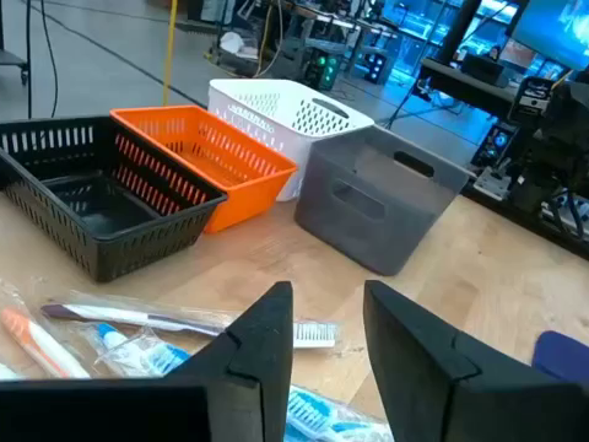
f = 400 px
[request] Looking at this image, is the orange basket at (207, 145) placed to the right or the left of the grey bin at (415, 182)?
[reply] Left.
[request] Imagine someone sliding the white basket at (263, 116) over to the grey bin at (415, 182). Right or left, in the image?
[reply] Right.
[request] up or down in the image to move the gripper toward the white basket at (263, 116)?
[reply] Up.
